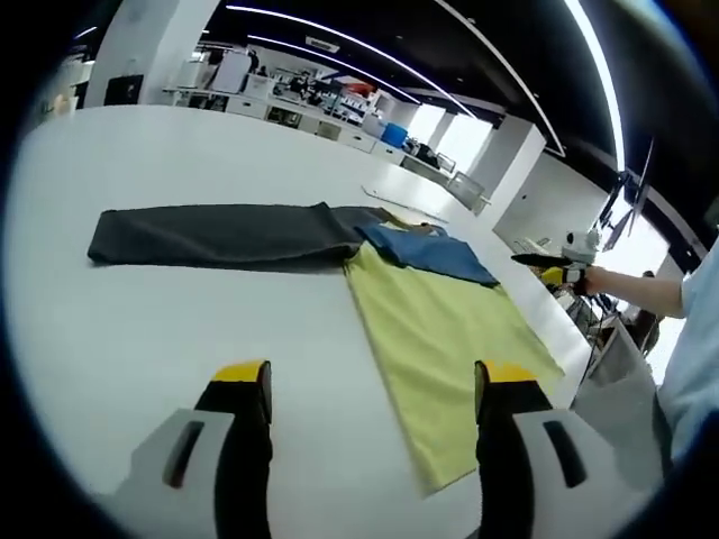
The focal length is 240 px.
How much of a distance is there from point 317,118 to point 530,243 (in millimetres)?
2581

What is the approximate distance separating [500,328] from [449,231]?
0.337 metres

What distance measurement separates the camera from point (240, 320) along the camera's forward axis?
156mm

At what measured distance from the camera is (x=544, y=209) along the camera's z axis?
3.930 m

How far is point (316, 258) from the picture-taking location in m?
0.256

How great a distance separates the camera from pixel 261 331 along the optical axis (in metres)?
0.158

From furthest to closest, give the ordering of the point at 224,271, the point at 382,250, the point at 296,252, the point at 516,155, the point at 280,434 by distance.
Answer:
the point at 516,155 → the point at 382,250 → the point at 296,252 → the point at 224,271 → the point at 280,434

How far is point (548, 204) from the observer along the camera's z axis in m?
3.841

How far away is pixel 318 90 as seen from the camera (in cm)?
450.9

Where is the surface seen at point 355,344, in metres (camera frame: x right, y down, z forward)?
(-0.013, 0.068, 0.192)

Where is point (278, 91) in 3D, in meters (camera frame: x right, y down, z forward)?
(-1.999, -3.699, 3.810)

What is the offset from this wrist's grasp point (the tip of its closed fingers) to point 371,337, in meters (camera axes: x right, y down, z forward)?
(0.003, 0.015, 0.080)

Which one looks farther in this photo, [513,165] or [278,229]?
[513,165]

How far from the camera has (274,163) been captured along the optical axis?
436mm

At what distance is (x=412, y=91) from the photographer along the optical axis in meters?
5.562

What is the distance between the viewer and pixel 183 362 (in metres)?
0.106

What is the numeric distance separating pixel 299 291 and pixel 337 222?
0.485 ft

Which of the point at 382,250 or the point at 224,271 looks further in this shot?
the point at 382,250

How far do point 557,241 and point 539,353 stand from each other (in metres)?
4.851

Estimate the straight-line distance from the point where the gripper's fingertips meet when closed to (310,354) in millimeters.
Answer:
61

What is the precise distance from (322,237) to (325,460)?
0.246 metres

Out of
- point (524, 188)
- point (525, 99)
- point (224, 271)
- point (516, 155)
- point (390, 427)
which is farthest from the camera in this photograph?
point (524, 188)

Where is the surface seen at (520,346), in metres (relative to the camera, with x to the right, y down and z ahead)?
(0.240, 0.133, 0.308)

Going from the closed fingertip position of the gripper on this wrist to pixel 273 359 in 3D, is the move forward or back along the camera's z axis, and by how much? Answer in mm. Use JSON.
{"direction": "forward", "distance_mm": 21}

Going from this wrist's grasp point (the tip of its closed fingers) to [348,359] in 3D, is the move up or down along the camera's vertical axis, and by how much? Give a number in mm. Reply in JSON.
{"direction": "down", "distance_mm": 26}

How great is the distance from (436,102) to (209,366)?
7.649 m

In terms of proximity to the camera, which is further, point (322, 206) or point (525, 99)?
point (525, 99)
